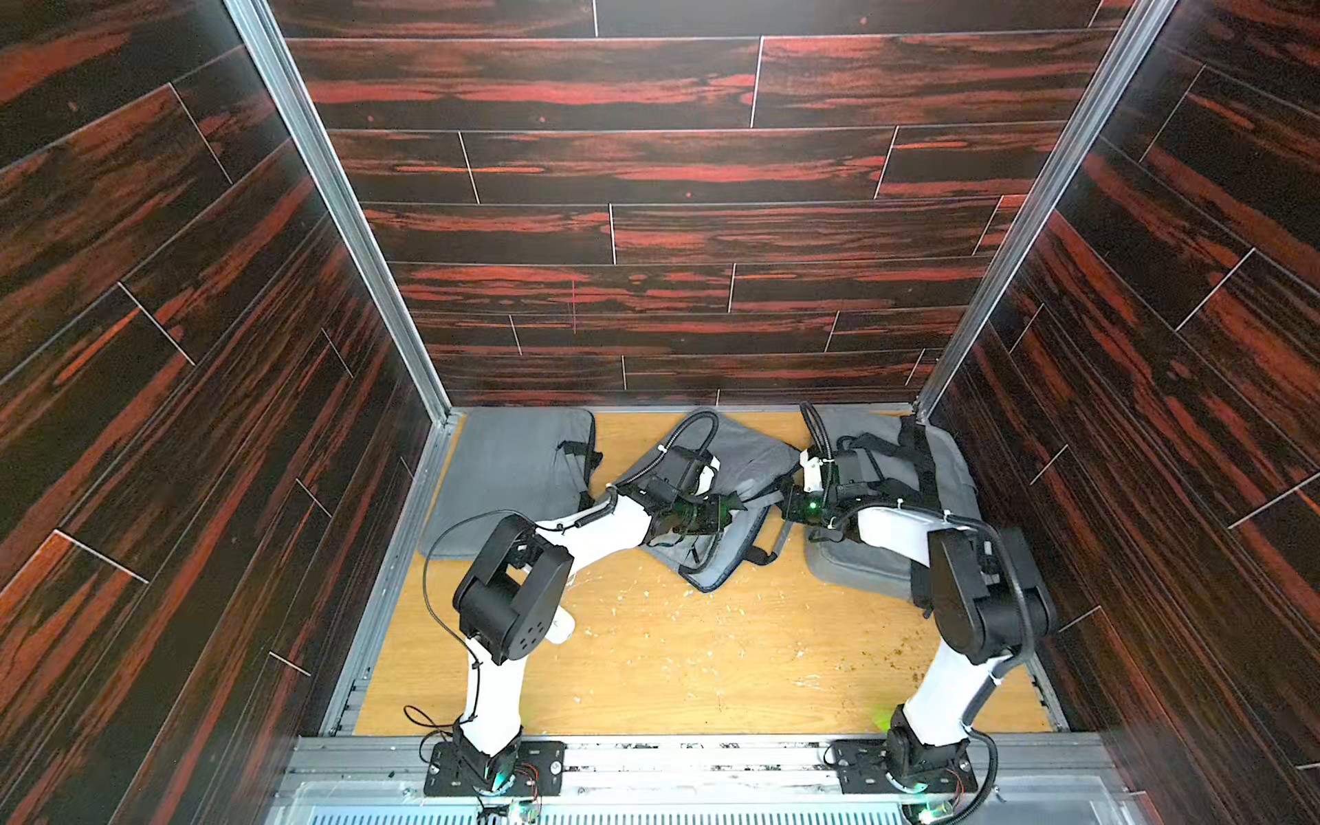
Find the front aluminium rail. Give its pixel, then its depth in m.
(617, 781), 0.749 m
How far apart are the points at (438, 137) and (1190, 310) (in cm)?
106.2
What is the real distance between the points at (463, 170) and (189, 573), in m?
0.687
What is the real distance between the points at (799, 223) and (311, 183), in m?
0.818
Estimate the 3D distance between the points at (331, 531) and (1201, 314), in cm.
127.3
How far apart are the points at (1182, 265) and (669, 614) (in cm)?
86.3
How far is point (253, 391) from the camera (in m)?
0.690
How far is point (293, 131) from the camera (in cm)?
76.1
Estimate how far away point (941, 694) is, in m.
0.593
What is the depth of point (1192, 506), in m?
0.626
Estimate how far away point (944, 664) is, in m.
0.576
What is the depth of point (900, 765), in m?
0.676
